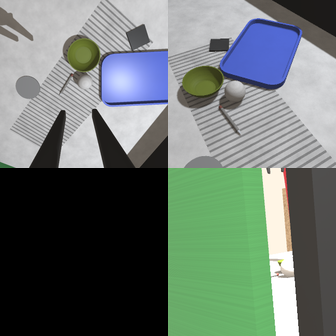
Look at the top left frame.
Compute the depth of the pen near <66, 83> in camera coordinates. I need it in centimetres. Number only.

47.8

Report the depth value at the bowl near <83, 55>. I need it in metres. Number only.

0.456

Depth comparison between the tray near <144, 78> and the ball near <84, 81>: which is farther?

tray

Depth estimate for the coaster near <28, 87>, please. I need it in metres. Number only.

0.477

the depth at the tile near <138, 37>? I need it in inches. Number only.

17.7

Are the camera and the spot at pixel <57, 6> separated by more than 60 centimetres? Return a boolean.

false

